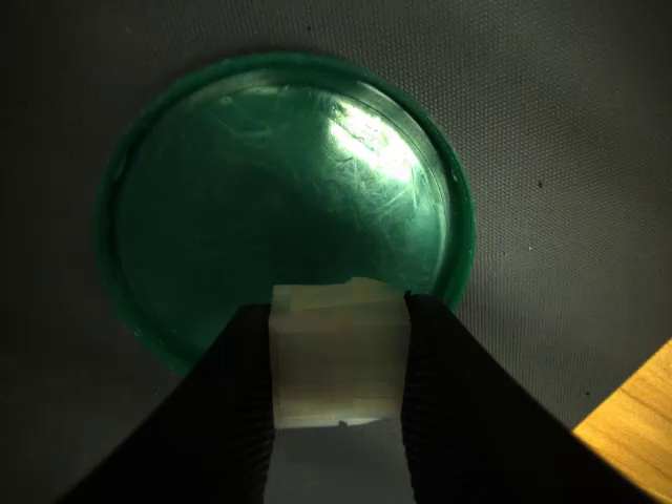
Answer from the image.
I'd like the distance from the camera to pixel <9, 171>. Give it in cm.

The camera is 16.6 centimetres from pixel <9, 171>.

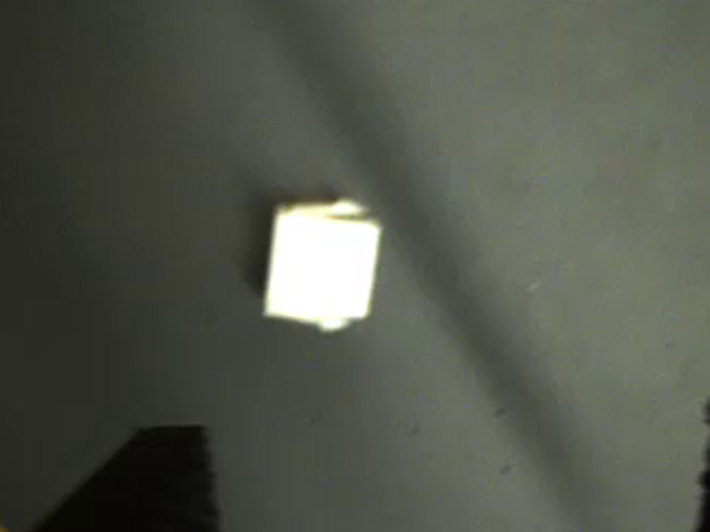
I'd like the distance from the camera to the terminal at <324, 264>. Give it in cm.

The camera is 27.9 centimetres from the terminal at <324, 264>.

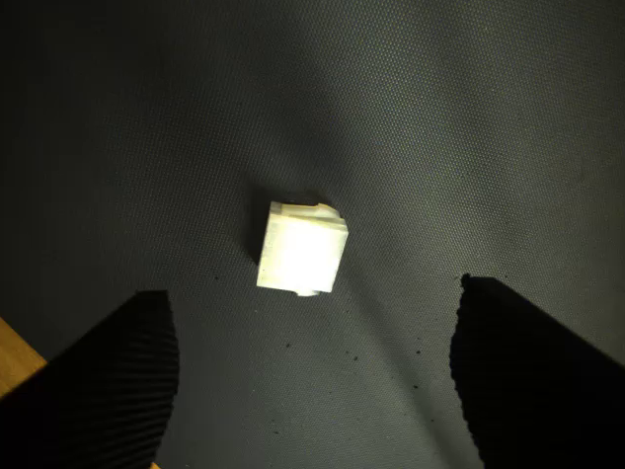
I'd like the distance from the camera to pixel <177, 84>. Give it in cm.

The camera is 16.9 centimetres from pixel <177, 84>.

